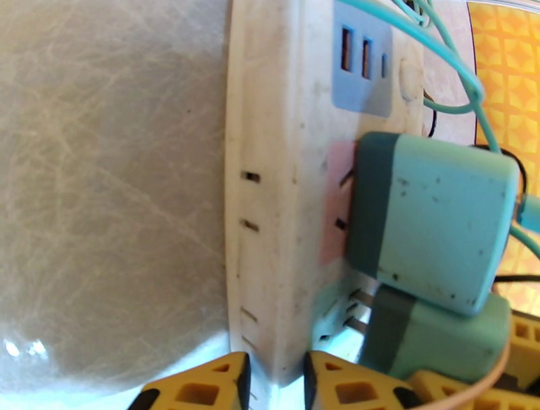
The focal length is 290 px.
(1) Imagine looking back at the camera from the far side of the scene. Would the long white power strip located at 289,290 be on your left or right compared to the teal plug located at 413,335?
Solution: Right
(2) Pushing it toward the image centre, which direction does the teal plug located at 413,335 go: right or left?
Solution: Left
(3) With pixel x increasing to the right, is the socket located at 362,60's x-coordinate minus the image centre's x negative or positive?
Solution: Positive
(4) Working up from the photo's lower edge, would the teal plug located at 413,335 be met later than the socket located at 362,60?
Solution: No
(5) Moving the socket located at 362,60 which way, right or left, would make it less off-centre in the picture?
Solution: Left
